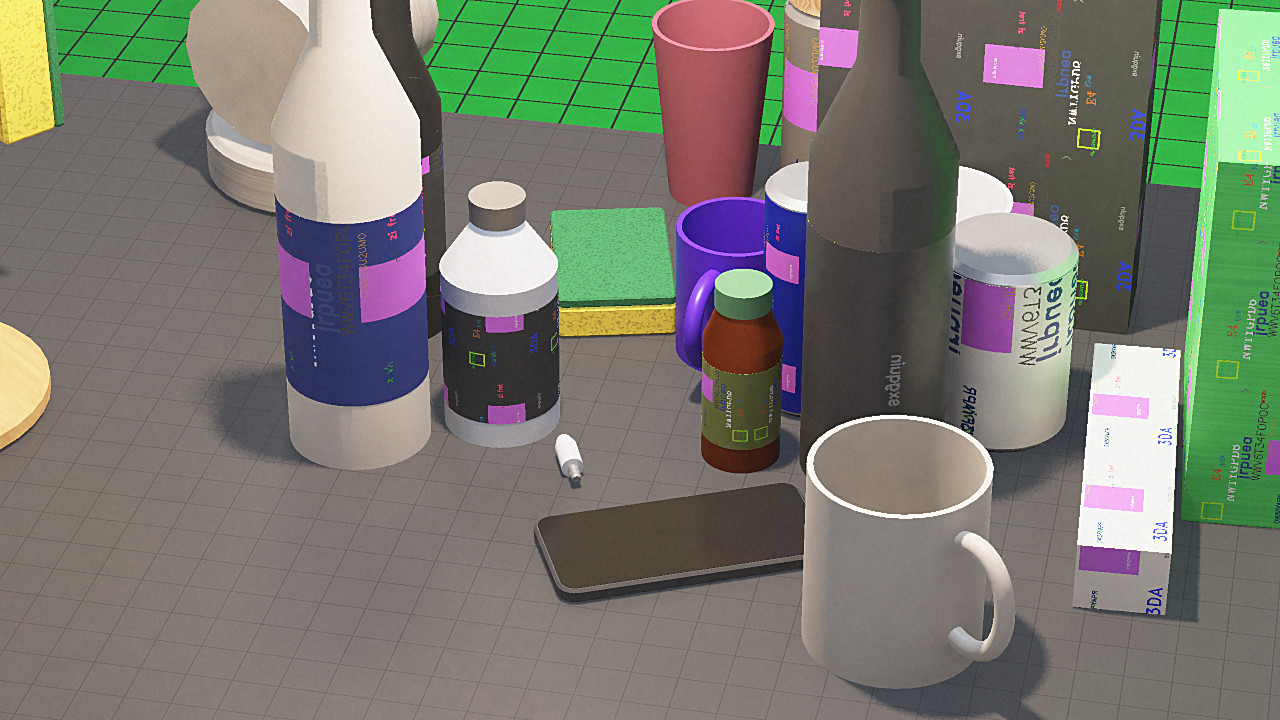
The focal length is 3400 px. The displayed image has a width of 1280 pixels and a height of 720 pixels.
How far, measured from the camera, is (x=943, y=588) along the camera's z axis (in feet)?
5.301

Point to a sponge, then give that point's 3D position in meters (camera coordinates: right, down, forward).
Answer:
(613, 272), at (-0.015, -0.050, 1.927)

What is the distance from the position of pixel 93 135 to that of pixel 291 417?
384mm

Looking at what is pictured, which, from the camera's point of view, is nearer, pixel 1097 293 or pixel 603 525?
pixel 603 525

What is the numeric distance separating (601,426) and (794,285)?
133 millimetres

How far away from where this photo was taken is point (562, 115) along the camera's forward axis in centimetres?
369.9

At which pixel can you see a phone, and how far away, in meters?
(673, 542), 1.731 meters

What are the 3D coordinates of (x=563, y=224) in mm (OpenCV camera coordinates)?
(-44, -79, 1973)

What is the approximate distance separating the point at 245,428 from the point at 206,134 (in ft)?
0.943

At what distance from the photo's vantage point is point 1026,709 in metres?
1.628

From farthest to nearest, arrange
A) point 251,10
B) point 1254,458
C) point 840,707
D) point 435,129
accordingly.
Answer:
point 251,10 → point 435,129 → point 1254,458 → point 840,707

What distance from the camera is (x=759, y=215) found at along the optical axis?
6.217 feet

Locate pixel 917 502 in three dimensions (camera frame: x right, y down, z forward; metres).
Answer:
(0.137, 0.071, 1.685)

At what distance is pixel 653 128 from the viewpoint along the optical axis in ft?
12.054

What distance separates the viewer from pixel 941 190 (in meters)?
1.693

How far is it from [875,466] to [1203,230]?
233 millimetres

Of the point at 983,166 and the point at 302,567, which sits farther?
the point at 983,166

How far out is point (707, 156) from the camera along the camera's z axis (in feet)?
6.619

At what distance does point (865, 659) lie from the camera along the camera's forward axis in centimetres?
163.6
